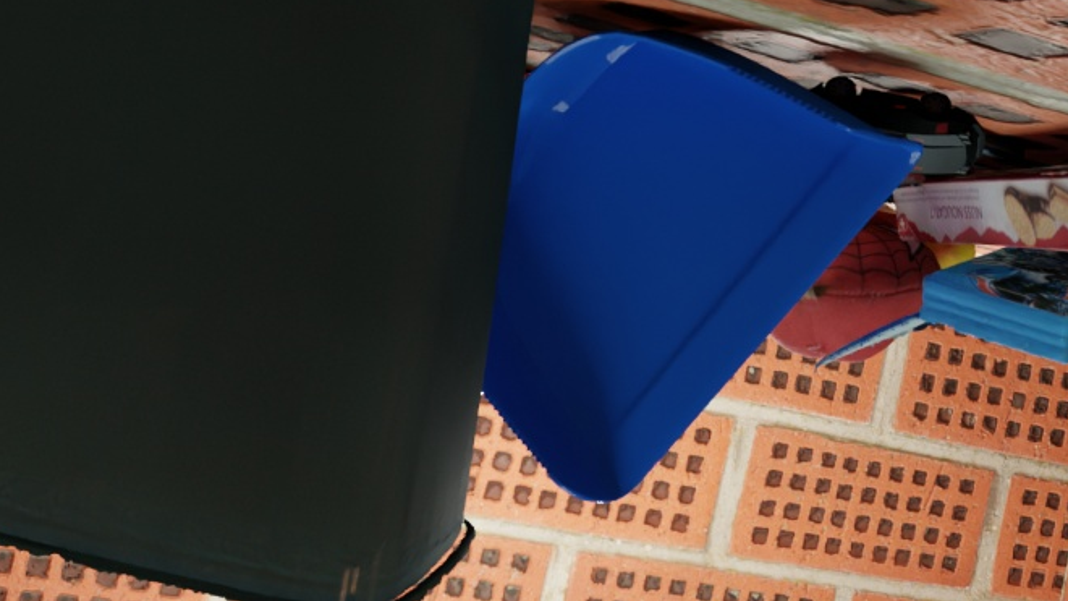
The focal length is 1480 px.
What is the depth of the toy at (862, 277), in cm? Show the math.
Edge pixels: (911, 226), (798, 356)
Actual size ≈ 12.3 cm
Apparent size = √((911 - 798)² + (356 - 226)²) = 172 px
Depth = focal length · actual size / apparent size = 1480 · 12.3 / 172 = 105.8 cm
